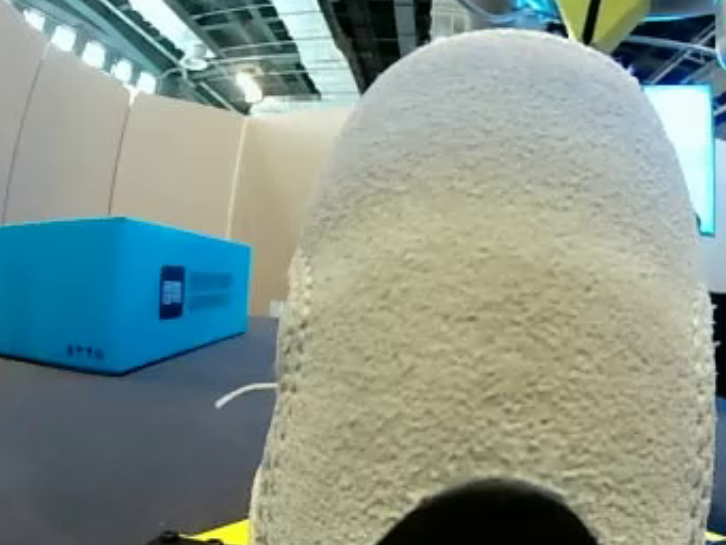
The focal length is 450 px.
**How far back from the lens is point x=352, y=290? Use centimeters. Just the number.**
7.0

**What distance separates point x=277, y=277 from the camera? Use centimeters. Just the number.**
260.8

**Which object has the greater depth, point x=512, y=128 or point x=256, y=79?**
point x=256, y=79

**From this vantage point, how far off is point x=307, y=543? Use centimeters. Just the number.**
6.0

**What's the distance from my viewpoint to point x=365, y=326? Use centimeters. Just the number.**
6.7

